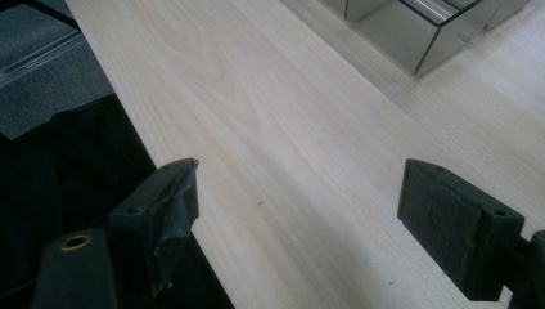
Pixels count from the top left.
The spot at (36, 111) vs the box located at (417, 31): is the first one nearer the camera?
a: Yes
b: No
b: No
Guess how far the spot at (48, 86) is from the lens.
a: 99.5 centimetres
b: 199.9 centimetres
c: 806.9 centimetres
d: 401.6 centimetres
a: 99.5 centimetres
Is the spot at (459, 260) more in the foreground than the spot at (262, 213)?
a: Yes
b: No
a: Yes
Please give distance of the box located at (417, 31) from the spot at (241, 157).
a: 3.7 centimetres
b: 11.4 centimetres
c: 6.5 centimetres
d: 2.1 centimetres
b: 11.4 centimetres
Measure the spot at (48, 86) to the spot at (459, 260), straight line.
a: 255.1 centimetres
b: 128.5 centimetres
b: 128.5 centimetres
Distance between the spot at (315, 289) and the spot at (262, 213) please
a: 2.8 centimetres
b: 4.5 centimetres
b: 4.5 centimetres
